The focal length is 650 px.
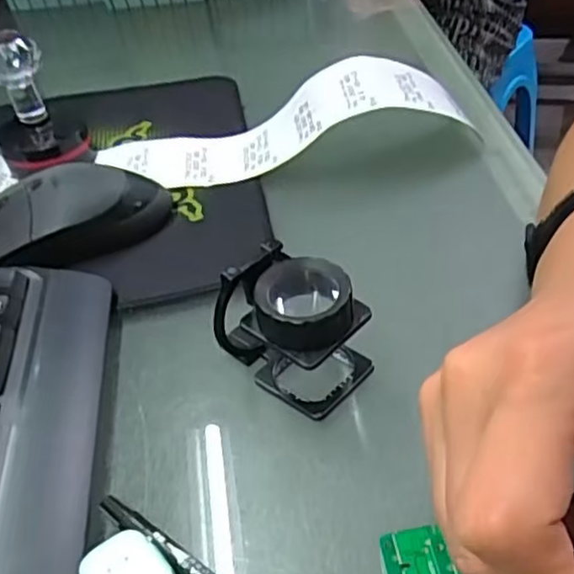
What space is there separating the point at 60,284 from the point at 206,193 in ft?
0.369

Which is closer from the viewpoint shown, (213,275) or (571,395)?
(571,395)

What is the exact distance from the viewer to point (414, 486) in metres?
0.239

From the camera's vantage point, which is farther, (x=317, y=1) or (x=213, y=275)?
(x=317, y=1)

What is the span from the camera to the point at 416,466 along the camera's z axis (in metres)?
0.246

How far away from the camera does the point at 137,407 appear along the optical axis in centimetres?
29.7

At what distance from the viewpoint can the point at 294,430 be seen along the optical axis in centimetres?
27.1

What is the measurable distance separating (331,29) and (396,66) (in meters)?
0.260

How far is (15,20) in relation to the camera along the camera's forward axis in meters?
0.706

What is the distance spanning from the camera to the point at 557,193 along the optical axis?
13.10 inches

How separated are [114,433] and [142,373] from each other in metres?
0.034

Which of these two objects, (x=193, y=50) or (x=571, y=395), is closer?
(x=571, y=395)

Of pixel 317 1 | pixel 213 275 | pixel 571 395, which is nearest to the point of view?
pixel 571 395

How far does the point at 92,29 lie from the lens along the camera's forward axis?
69.2cm

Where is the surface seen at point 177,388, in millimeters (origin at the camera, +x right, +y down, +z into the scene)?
(-48, 49, 304)

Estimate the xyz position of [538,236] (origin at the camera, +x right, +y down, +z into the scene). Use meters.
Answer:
(0.107, -0.020, 0.266)

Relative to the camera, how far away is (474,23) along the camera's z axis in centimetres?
104.5

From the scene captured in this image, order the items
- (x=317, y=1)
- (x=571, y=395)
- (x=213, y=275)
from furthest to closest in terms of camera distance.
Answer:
1. (x=317, y=1)
2. (x=213, y=275)
3. (x=571, y=395)

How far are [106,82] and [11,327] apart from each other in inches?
17.62

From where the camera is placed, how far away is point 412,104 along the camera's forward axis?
0.402m

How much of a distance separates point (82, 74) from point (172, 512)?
1.824ft

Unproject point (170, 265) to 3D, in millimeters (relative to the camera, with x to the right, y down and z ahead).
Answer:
(-59, -7, 369)

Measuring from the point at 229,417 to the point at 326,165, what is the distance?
193 mm
